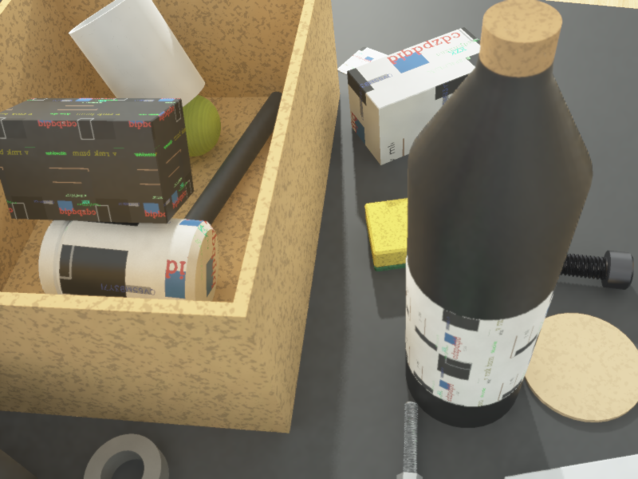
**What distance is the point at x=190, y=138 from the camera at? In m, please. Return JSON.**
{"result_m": 0.626}

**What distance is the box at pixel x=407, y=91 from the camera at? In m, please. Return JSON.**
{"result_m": 0.589}

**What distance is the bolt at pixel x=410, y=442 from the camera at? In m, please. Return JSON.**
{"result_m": 0.446}

